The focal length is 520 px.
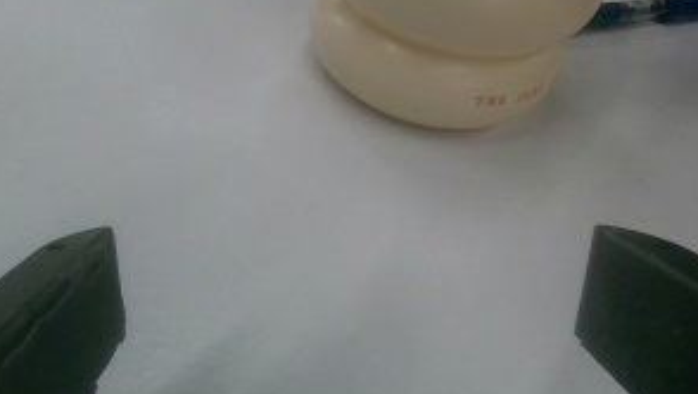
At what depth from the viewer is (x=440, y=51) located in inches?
7.08

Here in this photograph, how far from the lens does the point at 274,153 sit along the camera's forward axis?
0.600 feet

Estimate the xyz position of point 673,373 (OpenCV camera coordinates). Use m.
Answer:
(0.046, 0.025, 0.077)

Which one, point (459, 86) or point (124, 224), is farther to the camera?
point (459, 86)

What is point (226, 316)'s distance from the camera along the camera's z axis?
0.454 feet

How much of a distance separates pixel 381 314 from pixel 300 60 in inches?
4.79

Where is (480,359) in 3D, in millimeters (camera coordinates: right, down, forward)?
(36, 46, 146)

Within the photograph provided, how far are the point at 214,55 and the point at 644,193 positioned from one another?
17.8 centimetres

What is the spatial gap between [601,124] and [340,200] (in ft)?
0.426

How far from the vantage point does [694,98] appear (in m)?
0.262

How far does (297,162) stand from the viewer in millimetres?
182

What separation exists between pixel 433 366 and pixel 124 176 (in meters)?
0.111

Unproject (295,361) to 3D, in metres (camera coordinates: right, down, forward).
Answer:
(-0.014, 0.044, 0.134)

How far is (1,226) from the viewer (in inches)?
5.56

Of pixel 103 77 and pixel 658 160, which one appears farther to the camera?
pixel 658 160

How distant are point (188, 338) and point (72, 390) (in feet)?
0.212

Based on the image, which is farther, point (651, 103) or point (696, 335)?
point (651, 103)

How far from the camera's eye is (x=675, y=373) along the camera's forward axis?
0.253 ft

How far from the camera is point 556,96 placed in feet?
0.792

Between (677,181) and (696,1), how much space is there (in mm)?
158

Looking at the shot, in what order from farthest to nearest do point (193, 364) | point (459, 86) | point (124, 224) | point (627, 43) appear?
point (627, 43) → point (459, 86) → point (124, 224) → point (193, 364)

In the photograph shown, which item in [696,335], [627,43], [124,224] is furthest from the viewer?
[627,43]

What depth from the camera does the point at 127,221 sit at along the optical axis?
15.1 cm
